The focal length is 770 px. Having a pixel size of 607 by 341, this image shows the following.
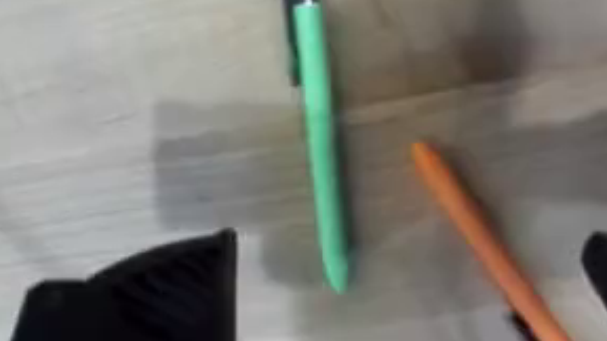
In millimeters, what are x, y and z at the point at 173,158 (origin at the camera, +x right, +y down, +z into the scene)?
(-52, -5, 302)

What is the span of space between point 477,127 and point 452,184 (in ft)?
0.078

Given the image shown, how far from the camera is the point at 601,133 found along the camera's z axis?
303mm

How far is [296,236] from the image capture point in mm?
311

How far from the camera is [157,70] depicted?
0.294 m

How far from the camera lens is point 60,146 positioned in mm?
300

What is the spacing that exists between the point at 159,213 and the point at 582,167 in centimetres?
16.7

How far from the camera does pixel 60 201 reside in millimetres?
305

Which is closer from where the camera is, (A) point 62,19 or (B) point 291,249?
(A) point 62,19

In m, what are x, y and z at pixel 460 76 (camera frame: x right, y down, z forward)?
(0.059, -0.035, 0.297)

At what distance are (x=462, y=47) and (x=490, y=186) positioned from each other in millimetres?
55

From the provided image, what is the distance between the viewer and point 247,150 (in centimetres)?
30.2

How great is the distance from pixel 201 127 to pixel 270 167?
0.032m

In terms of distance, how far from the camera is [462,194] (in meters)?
0.301

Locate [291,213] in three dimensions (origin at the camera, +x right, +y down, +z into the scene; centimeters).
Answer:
(-0.5, 1.7, 30.8)

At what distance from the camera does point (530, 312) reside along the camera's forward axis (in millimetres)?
311

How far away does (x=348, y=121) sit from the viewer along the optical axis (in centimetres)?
30.0

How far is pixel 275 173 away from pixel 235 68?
0.044 m

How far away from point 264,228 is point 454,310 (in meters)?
0.085
